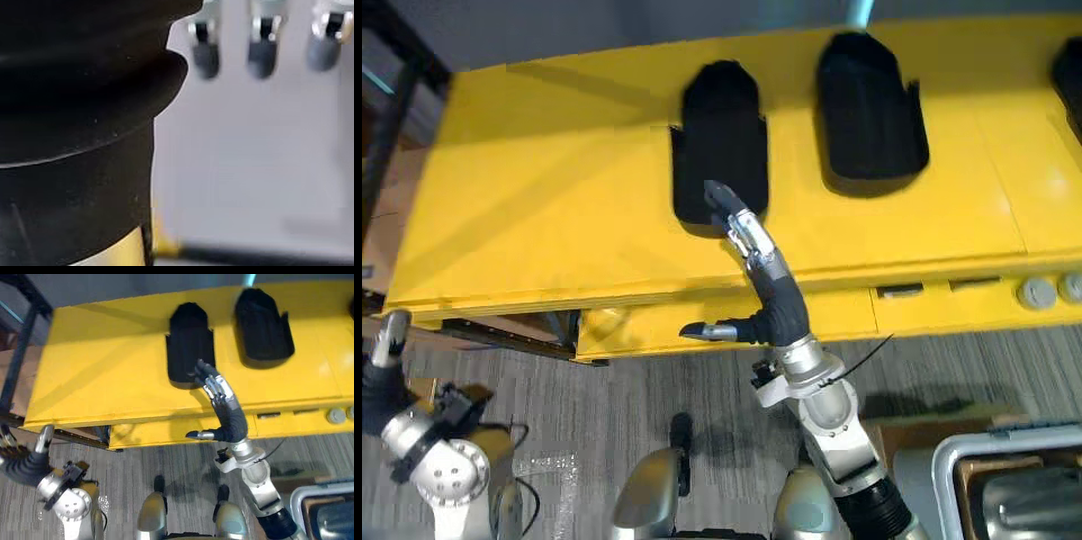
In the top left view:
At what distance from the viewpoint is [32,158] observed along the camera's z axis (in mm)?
65

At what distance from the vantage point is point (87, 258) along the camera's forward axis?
87mm

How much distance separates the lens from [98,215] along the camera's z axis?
8.5cm

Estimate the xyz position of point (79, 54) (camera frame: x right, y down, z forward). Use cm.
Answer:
(-1.5, -1.2, 5.9)

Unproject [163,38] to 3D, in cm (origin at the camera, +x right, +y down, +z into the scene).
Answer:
(-0.3, -1.8, 7.5)

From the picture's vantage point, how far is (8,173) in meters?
0.077

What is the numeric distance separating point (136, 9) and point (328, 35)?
0.142m

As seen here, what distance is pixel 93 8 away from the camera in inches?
2.15

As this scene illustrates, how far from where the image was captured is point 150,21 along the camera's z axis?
2.56 inches

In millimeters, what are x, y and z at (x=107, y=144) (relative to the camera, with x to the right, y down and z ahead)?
(-13, 2, 74)

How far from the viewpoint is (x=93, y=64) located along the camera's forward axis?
0.206 feet

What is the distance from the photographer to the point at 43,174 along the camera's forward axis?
0.254 feet

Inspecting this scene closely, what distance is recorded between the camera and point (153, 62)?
0.242 ft
